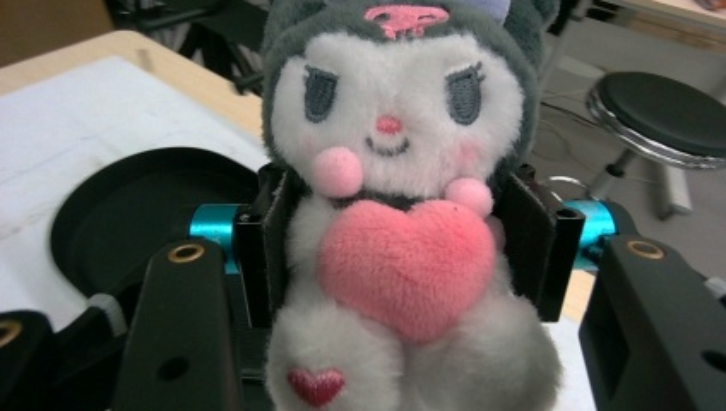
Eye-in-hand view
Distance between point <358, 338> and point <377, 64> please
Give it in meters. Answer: That's roughly 0.056 meters.
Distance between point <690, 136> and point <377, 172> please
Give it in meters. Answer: That's roughly 0.903 meters.
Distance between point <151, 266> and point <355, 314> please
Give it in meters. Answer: That's roughly 0.039 meters.
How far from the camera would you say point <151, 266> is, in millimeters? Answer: Looks like 68 millimeters.
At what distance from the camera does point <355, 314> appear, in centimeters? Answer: Close to 7.0 centimeters.
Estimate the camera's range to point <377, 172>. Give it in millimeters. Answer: 83 millimeters from the camera.
